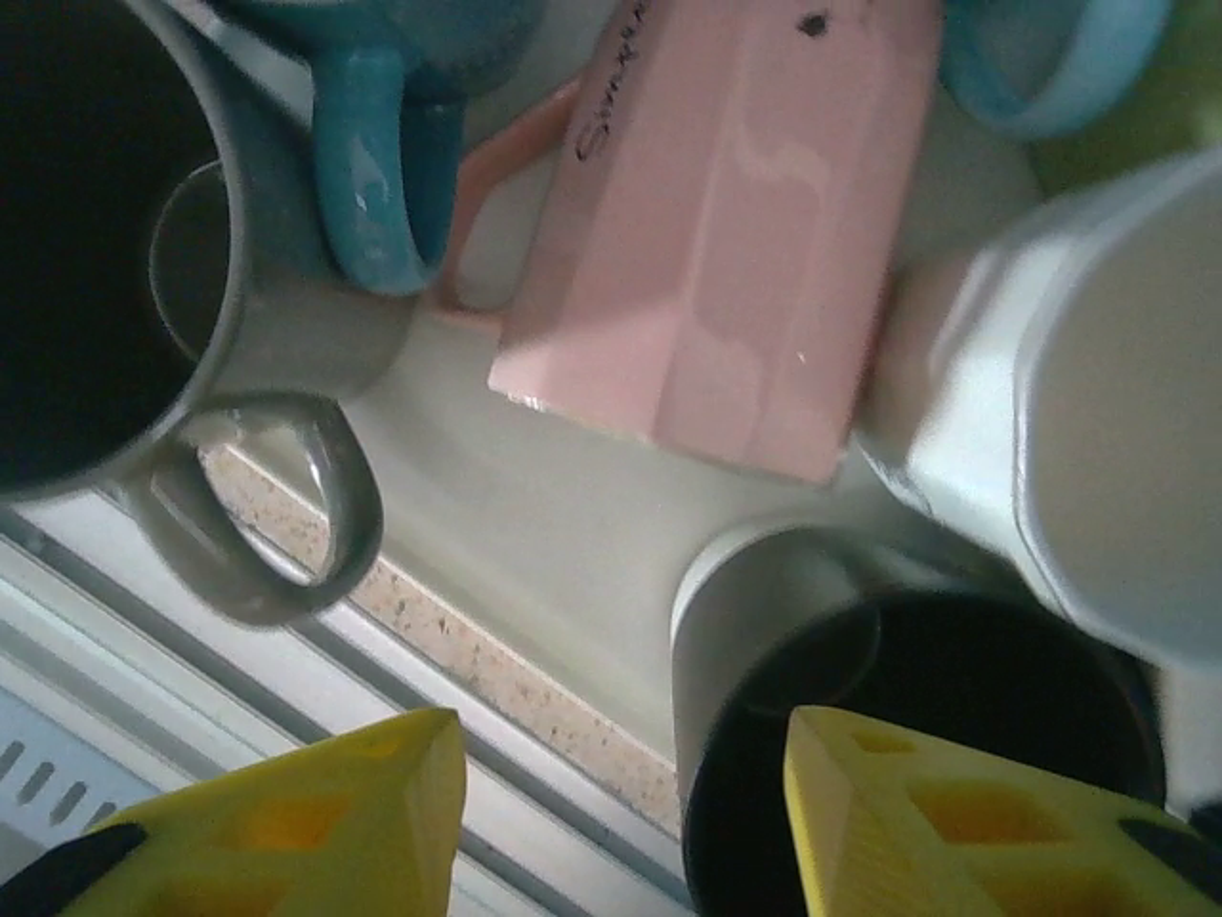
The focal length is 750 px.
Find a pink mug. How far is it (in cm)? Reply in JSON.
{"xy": [736, 230], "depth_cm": 13.2}
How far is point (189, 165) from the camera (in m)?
0.192
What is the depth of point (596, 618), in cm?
22.8
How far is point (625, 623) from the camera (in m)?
0.229
